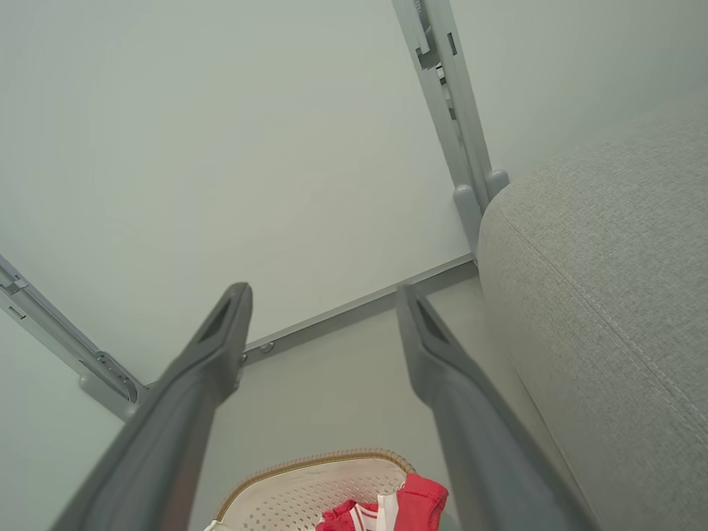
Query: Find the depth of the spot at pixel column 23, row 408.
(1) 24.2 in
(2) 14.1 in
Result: 1
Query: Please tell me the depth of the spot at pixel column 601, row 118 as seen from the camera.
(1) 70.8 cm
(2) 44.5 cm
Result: 1
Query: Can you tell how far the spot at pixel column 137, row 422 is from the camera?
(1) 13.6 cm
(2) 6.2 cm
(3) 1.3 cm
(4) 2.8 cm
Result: 2
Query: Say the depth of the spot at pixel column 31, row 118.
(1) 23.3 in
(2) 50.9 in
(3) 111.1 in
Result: 1
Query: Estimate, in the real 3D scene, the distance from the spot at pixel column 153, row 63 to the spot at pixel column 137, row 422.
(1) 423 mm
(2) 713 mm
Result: 2
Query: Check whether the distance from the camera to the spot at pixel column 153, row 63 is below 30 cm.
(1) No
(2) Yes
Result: 1
